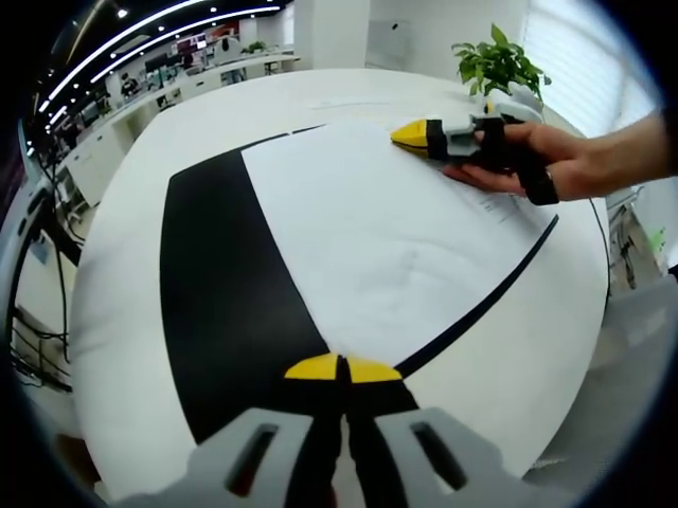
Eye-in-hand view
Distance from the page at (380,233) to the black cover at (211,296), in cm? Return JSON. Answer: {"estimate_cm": 13.9}
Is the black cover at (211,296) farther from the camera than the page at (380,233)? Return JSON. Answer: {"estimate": false}
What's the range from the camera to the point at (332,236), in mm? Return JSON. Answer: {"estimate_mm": 173}
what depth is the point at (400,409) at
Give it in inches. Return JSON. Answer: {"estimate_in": 2.5}
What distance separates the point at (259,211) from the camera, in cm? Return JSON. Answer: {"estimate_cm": 19.0}
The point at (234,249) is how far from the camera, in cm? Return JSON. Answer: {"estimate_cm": 16.5}
